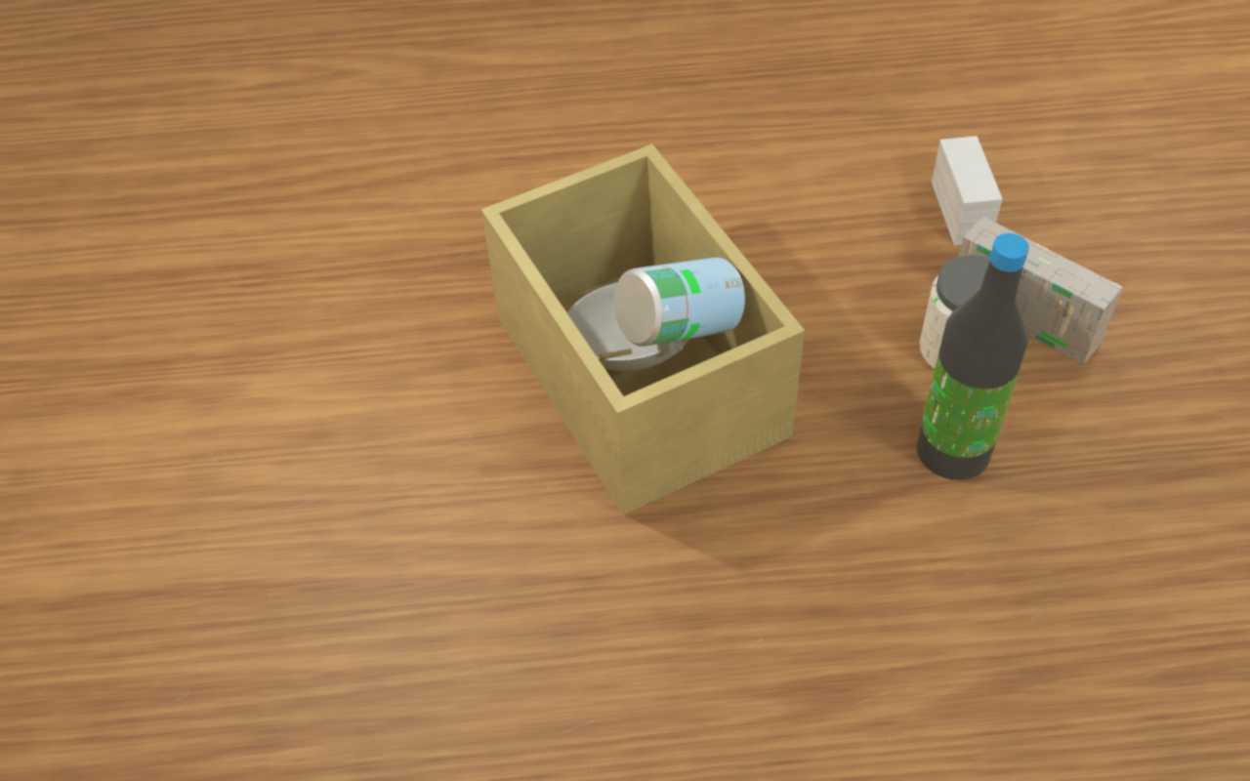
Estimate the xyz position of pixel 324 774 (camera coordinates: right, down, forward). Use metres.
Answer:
(-0.266, 0.340, 1.193)

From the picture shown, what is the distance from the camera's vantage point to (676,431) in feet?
4.227

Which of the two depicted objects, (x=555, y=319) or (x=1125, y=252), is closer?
(x=555, y=319)

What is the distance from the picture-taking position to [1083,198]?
5.279ft

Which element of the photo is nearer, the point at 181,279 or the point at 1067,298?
the point at 1067,298

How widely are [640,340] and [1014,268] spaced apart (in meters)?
0.345

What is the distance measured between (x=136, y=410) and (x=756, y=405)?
2.191 feet

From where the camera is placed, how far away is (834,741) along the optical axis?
1.199m

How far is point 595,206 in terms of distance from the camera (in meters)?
1.444

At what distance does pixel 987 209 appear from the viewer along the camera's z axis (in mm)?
1526

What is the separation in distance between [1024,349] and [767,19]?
789 millimetres

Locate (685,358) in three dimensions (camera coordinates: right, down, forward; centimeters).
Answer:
(6.6, -3.5, 147.0)

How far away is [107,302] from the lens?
1.550 m

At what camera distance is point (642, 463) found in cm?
130.0

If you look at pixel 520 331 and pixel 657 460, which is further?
pixel 520 331

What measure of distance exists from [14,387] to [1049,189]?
3.976ft

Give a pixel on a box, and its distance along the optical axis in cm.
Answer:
[1055,295], 141.5 cm

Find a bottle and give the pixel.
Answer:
[977, 369]

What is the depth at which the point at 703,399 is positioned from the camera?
1273 millimetres
